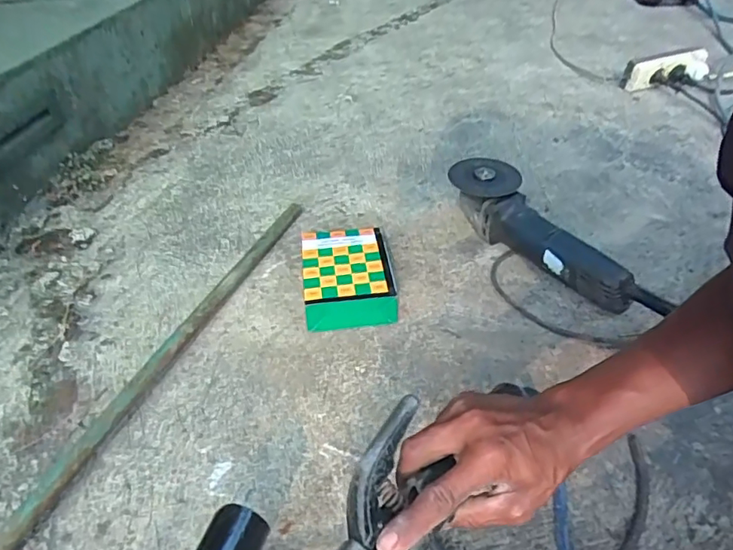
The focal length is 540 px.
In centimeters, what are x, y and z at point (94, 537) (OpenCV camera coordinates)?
(-24.6, 23.7, 47.7)

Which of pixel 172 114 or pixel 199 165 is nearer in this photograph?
pixel 199 165

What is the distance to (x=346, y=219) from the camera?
0.873m

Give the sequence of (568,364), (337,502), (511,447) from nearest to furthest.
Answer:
(511,447) → (337,502) → (568,364)

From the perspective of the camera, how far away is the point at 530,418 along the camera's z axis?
1.250 ft

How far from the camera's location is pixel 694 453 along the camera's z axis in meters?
0.530

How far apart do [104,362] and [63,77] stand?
1.907 ft

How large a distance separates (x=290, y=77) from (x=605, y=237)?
0.921 metres

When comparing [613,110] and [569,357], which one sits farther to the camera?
[613,110]

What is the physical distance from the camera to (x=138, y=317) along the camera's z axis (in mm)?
701

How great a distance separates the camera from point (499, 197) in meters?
0.762

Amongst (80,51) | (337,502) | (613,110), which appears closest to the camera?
(337,502)

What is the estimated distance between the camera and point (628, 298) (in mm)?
666

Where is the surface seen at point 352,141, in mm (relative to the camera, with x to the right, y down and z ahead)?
(-30, -272, 1093)

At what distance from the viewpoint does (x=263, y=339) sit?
665mm

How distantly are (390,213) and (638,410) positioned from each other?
0.557m

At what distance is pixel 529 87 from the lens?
4.327ft

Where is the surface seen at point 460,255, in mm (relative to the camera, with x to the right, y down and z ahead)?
(137, -29, 790)

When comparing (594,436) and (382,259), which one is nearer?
(594,436)

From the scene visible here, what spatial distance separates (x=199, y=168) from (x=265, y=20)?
99.7cm

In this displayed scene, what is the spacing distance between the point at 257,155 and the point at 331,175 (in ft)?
0.584

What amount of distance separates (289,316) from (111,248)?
335 millimetres

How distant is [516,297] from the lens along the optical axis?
2.334 ft
